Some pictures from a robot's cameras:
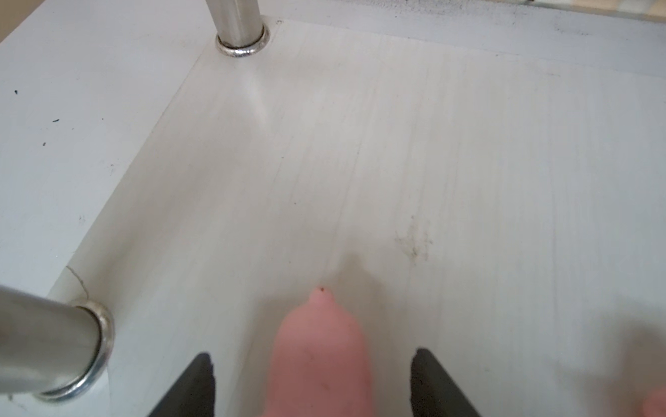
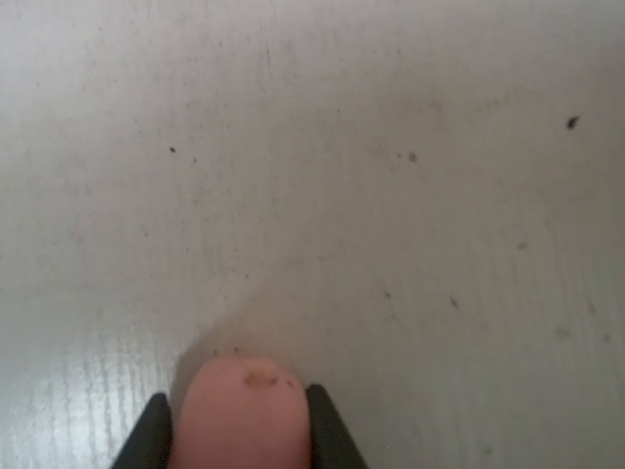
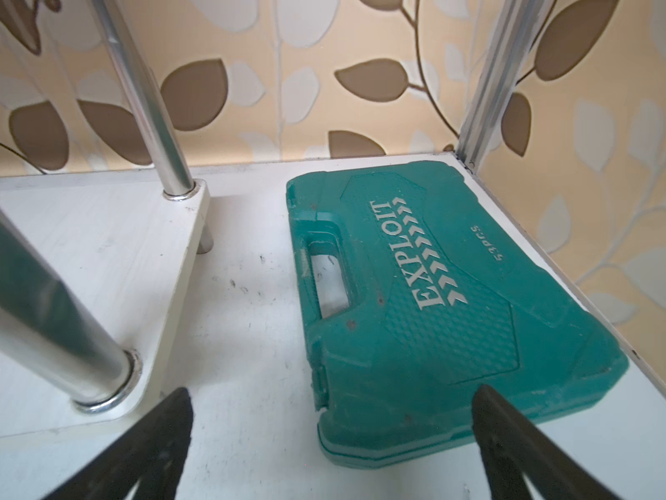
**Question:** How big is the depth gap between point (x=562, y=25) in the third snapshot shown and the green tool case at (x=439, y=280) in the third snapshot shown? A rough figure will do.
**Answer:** About 13 centimetres.

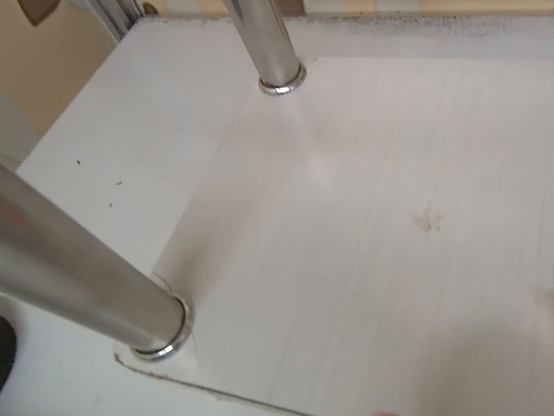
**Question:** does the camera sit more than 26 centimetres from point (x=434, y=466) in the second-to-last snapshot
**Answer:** Nope.

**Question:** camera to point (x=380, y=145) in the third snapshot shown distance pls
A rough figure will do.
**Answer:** 46 centimetres.

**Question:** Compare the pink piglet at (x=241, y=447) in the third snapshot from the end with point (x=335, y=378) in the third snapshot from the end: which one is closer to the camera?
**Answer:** It looks like the pink piglet at (x=241, y=447) in the third snapshot from the end is nearer.

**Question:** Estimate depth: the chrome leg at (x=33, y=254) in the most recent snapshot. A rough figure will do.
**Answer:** About 16 centimetres from the camera.

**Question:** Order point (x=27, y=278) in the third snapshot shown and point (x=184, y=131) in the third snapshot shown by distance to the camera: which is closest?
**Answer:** Point (x=27, y=278) in the third snapshot shown, by the look of it.

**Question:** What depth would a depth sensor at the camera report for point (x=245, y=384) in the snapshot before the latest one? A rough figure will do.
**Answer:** Roughly 21 centimetres from the viewpoint.

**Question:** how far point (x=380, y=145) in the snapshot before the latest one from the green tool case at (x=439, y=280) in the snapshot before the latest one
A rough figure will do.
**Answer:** Around 32 centimetres.

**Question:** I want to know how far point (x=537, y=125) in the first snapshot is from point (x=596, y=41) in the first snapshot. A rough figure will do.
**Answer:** Roughly 13 centimetres.

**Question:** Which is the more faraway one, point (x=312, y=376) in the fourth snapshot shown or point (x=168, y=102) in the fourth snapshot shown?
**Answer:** Point (x=168, y=102) in the fourth snapshot shown is more distant.

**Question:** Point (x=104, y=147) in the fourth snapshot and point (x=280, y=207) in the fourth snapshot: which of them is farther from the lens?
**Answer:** Point (x=104, y=147) in the fourth snapshot is farther.

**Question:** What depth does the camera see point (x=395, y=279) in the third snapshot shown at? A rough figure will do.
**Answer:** Point (x=395, y=279) in the third snapshot shown sits about 20 centimetres away.

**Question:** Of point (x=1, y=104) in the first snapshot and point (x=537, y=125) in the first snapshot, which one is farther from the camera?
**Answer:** point (x=1, y=104) in the first snapshot

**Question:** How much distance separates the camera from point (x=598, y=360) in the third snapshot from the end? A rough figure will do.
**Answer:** That's 12 centimetres.

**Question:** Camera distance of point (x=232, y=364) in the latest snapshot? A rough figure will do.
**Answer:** 18 centimetres.

